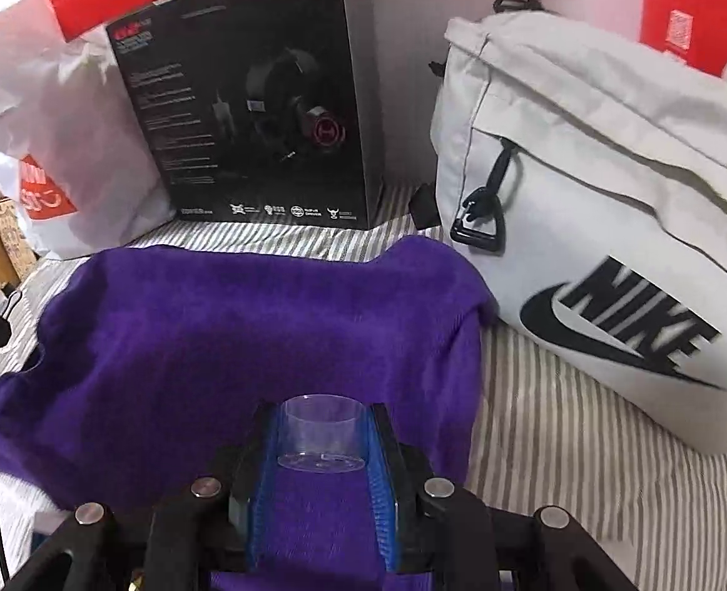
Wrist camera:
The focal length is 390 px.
distance from the point at (480, 116) to the point at (232, 42) (inches): 7.3
lens-to-point at (452, 188) distance (inches): 9.3
the point at (340, 440) distance to camera (inches): 4.0
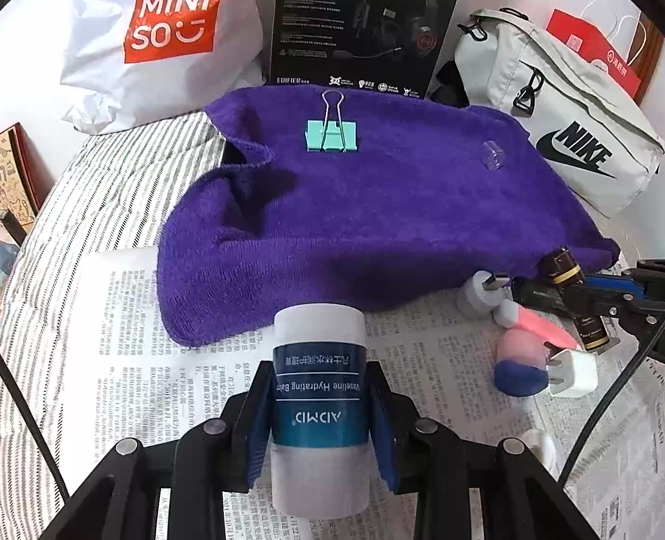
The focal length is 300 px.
distance from the point at (506, 233) to the point at (532, 295) (inches): 2.4
lens-to-point at (506, 233) distance (inches): 8.5
the point at (144, 241) distance to camera (inches): 6.6
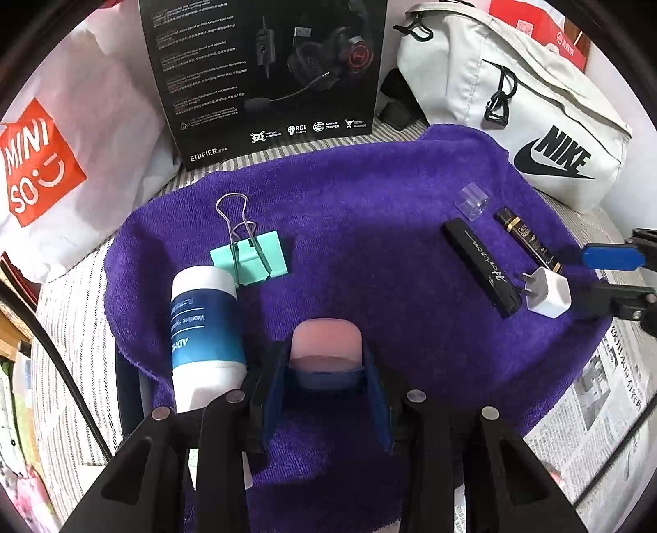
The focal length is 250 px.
distance from the point at (488, 224) to the point at (257, 392) (inches): 8.1
lens-to-point at (484, 151) distance (inches): 7.2
the point at (488, 224) distance to camera (inches): 6.9
